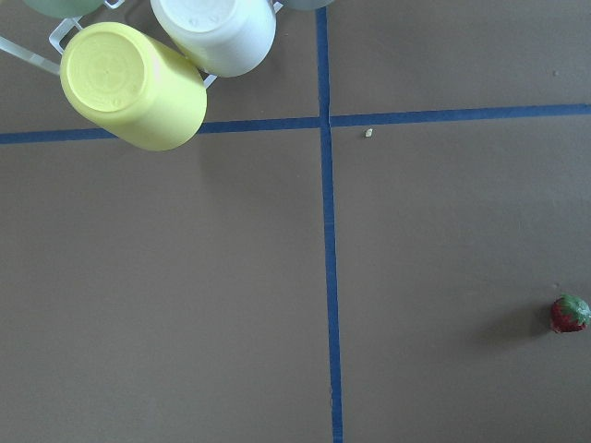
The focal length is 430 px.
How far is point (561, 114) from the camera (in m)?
0.38
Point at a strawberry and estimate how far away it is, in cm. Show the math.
Position in the image: (571, 313)
Edges: (570, 295), (570, 331)
Span in the image = 331 - 295 = 36 px
True span ≈ 3.1 cm
Depth = focal length * true span / span in the image = 430 * 3.1 / 36 = 37.0 cm
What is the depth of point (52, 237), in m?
0.41
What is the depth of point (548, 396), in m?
0.40
